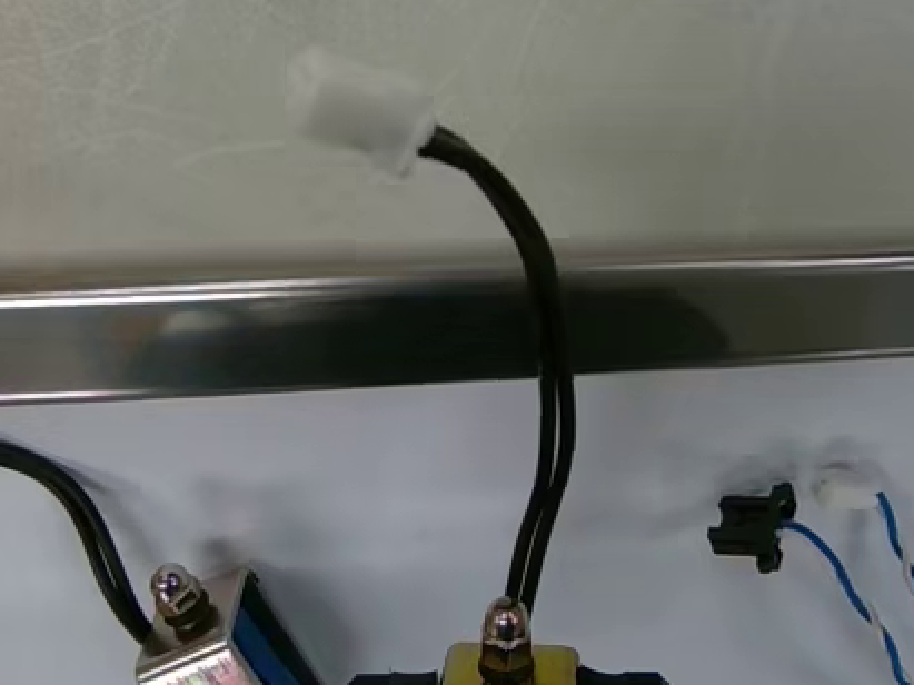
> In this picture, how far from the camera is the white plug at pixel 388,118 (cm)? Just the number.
11.0
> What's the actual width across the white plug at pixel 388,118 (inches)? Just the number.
0.4
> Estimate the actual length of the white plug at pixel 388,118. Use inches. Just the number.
0.7
